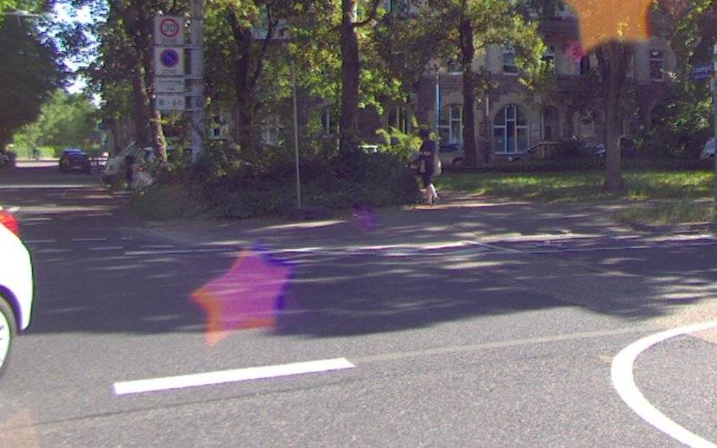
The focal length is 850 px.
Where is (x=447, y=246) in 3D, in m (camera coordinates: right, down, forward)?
(1.21, 0.29, 11.50)

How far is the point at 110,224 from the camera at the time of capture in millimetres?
15184

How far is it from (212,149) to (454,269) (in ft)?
41.6

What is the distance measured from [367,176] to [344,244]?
8.27m

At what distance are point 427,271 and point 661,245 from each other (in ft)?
13.7

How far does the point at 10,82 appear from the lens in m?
67.7

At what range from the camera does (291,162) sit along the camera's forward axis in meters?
20.6

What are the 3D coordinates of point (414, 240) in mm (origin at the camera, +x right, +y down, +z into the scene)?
(824, 236, 12368)

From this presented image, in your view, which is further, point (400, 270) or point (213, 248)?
point (213, 248)

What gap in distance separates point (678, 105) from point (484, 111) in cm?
1203

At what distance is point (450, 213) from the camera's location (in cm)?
1583

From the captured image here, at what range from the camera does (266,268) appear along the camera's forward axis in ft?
30.9

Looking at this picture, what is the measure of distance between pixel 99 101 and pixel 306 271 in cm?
2884

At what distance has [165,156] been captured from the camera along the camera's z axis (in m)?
22.4

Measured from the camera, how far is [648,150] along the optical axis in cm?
3482

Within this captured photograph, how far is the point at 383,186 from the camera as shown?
19.2 m

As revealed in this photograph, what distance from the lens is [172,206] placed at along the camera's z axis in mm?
17740

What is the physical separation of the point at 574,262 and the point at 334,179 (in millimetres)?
10777

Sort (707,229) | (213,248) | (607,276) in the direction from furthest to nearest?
(707,229)
(213,248)
(607,276)

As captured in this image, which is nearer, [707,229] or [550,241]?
[550,241]

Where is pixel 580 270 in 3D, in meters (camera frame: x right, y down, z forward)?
(2.42, 0.50, 9.13)

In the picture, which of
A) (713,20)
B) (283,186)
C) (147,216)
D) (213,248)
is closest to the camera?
(213,248)

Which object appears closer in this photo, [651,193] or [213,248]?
[213,248]
